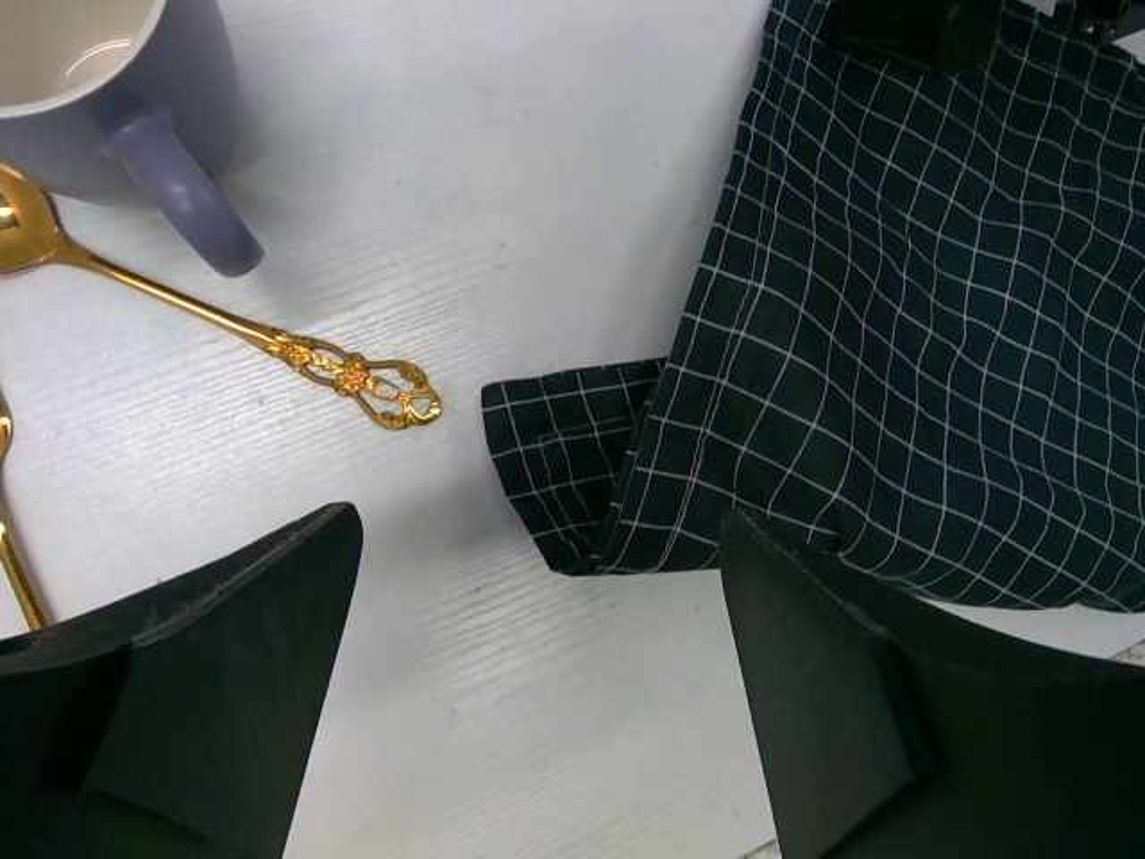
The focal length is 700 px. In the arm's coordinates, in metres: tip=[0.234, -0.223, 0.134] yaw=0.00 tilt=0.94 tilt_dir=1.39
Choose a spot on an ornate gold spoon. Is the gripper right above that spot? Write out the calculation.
Ornate gold spoon: pixel (269, 339)
Spot straight below the gripper: (476, 496)
Error right in the picture ≈ -0.074 m
Error up in the picture ≈ 0.057 m
Picture right, in the arm's axes = (cos(yaw), sin(yaw)) = (cos(0.00), sin(0.00)) = (1.000, 0.000)
Picture up, in the arm's axes = (-sin(yaw), cos(yaw)) = (0.000, 1.000)
Move = error right × picture right + error up × picture up = -0.074 × (1.000, 0.000) + 0.057 × (0.000, 1.000) = (-0.074, 0.057) m
Goal = tip + move = (0.234, -0.223) + (-0.074, 0.057) = (0.160, -0.166) m
Distance to move = √((-0.074)² + 0.057²) = 0.093 m
Lined up (within 0.02 m)? 0.093 ≥ 0.02, so no
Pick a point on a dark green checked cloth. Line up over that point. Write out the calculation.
Dark green checked cloth: pixel (931, 323)
Spot straight below the gripper: (476, 496)
Error right in the picture ≈ 0.182 m
Error up in the picture ≈ 0.071 m
Picture right, in the arm's axes = (cos(yaw), sin(yaw)) = (cos(0.00), sin(0.00)) = (1.000, 0.000)
Picture up, in the arm's axes = (-sin(yaw), cos(yaw)) = (0.000, 1.000)
Move = error right × picture right + error up × picture up = 0.182 × (1.000, 0.000) + 0.071 × (0.000, 1.000) = (0.182, 0.071) m
Goal = tip + move = (0.234, -0.223) + (0.182, 0.071) = (0.416, -0.152) m
Distance to move = √(0.182² + 0.071²) = 0.195 m
Lined up before moving (within 0.02 m)? 0.195 ≥ 0.02, so no
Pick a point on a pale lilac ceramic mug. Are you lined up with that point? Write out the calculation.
Pale lilac ceramic mug: pixel (108, 90)
Spot straight below the gripper: (476, 496)
Error right in the picture ≈ -0.092 m
Error up in the picture ≈ 0.093 m
Picture right, in the arm's axes = (cos(yaw), sin(yaw)) = (cos(0.00), sin(0.00)) = (1.000, 0.000)
Picture up, in the arm's axes = (-sin(yaw), cos(yaw)) = (0.000, 1.000)
Move = error right × picture right + error up × picture up = -0.092 × (1.000, 0.000) + 0.093 × (0.000, 1.000) = (-0.092, 0.093) m
Goal = tip + move = (0.234, -0.223) + (-0.092, 0.093) = (0.142, -0.130) m
Distance to move = √((-0.092)² + 0.093²) = 0.131 m
Lined up (within 0.02 m)? 0.131 ≥ 0.02, so no
